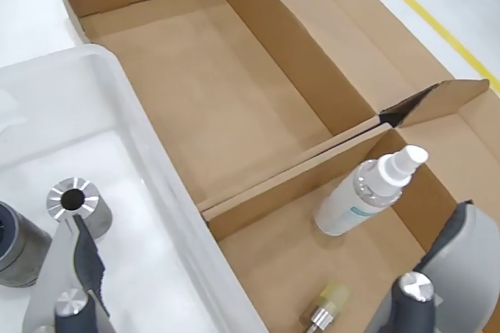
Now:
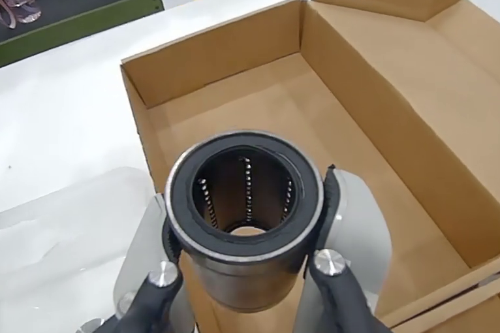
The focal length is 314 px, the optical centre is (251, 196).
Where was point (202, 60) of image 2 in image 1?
out of view
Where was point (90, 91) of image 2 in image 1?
out of view
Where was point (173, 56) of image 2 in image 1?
out of view
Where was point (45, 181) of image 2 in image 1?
out of view
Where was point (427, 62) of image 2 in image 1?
[317, 6]
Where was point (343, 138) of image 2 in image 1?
[256, 60]
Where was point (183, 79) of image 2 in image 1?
out of view
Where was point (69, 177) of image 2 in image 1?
out of view
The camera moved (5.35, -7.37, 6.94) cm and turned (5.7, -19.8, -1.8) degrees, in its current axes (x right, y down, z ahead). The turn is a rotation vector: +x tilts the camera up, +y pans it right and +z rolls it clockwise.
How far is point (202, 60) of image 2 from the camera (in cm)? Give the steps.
Same point in image 1: out of view, so can't triangulate
Depth ≈ 34.6 cm
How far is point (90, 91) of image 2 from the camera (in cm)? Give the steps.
Same point in image 1: out of view, so can't triangulate
Depth ≈ 40.9 cm
